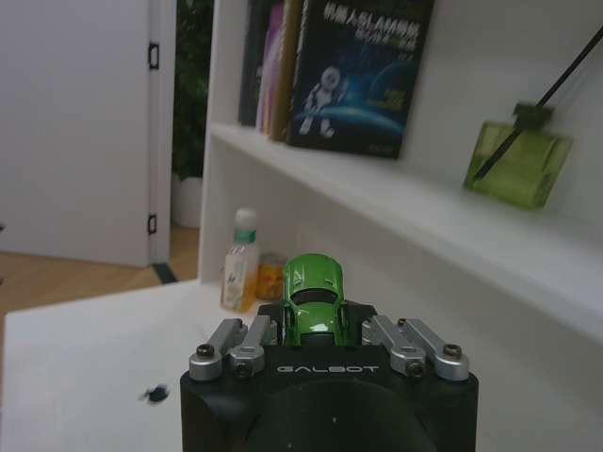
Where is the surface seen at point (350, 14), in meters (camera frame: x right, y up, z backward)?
(0.070, 0.279, -0.475)

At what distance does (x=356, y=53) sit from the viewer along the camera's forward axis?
48.9cm

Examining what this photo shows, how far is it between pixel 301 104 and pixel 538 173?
286mm

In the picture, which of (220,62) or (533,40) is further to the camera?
(220,62)

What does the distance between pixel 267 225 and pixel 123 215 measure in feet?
3.924

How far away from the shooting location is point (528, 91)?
0.410 meters

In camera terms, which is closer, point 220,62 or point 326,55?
point 326,55

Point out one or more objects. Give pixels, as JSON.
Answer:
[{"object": "green toy car", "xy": [312, 302]}]

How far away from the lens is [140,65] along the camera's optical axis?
1.486 m

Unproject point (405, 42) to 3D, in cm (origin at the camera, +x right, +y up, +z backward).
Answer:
(15.1, 26.0, -51.0)

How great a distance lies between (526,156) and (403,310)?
28.9 centimetres

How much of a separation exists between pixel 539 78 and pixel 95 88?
1.571 metres

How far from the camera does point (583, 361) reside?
15.35 inches

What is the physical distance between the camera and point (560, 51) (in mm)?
385

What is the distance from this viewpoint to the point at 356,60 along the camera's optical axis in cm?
49.1

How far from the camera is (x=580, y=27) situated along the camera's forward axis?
37.1 cm

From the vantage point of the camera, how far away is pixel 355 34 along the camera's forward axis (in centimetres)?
48.2

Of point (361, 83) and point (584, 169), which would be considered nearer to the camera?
point (584, 169)
